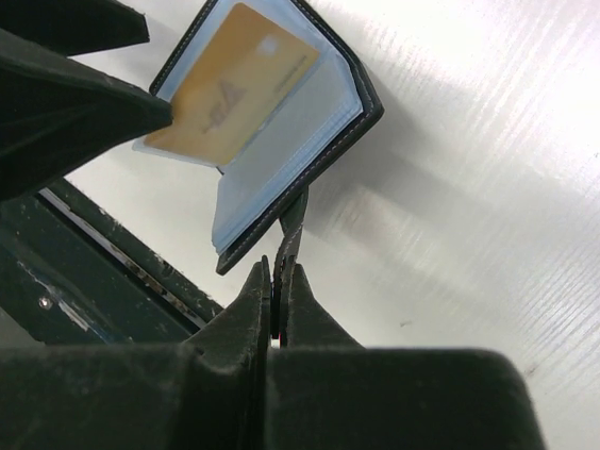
how far away is the surface at (30, 216) from the camera in this shot
Answer in cm. A rough figure will do. Digits only. 34
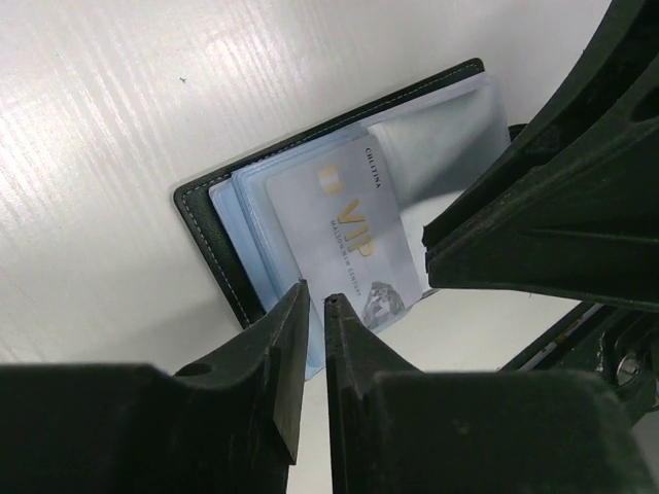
how far away is the surface at (230, 259) from the camera in this shot
Answer in cm. A rough figure will do. Digits only. 16
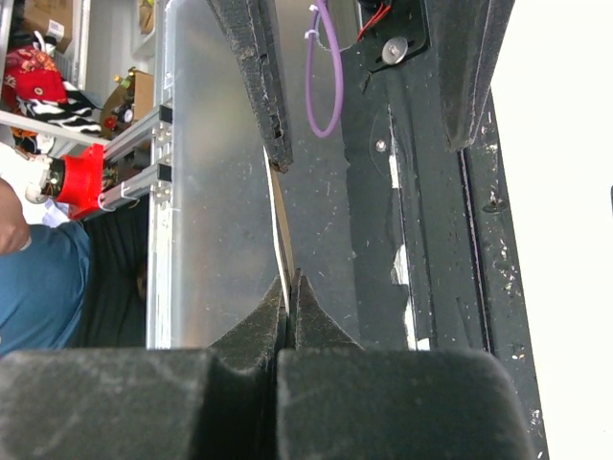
how far away is the surface at (221, 314) from the camera in this shot
Answer in cm. A rough figure will do. Digits only. 55
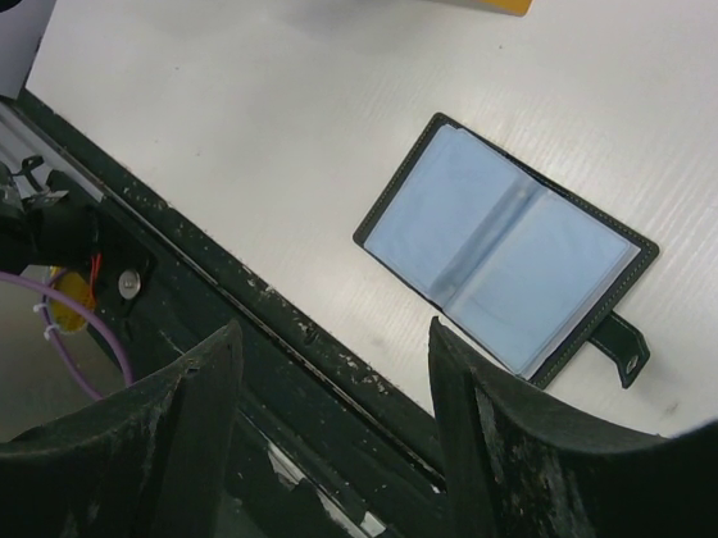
how far away is the surface at (491, 466) from the camera in this shot
Answer in cm. A rough figure will do. Digits only. 8
